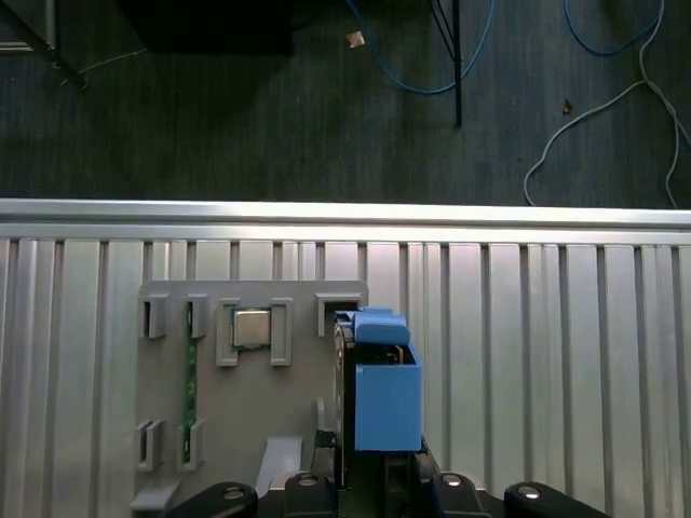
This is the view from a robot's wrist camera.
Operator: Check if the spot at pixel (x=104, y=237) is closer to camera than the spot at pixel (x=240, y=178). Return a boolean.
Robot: true
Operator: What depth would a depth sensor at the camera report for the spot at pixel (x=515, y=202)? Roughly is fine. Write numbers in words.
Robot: one thousand two hundred sixty-four millimetres
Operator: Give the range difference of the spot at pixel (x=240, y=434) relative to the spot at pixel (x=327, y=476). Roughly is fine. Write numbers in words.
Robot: two hundred sixty-one millimetres
